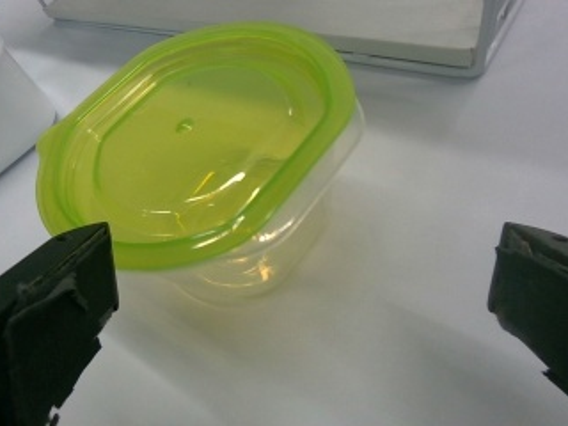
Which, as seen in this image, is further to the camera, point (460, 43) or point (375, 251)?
point (460, 43)

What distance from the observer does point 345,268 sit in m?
0.151

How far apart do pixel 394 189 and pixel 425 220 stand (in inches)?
0.77

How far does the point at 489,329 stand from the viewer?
12.6 cm

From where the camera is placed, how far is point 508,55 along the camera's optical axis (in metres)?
0.188

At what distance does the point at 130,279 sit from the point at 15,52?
1.042 feet

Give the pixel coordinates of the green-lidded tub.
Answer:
[203, 160]

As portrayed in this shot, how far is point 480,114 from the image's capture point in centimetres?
17.4

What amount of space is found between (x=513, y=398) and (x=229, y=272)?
0.105m

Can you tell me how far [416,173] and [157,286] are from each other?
4.84 inches

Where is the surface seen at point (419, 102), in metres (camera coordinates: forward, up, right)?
(0.187, 0.053, 0.065)

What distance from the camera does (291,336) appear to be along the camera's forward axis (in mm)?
142

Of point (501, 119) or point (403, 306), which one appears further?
point (501, 119)

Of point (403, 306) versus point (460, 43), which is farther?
point (460, 43)

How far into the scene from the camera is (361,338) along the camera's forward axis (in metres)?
0.135

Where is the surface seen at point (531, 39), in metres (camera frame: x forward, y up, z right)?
(0.190, 0.084, 0.119)

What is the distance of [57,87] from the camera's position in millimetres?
293

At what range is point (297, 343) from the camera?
0.458 ft
